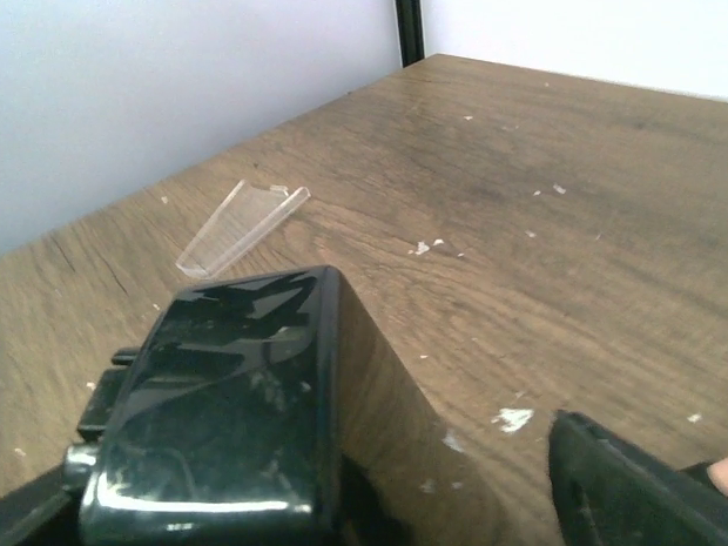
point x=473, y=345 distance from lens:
29.5 cm
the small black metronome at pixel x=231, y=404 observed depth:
6.8 cm
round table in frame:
no
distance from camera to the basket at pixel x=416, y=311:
not in frame
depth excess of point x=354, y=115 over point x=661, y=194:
23.3 cm
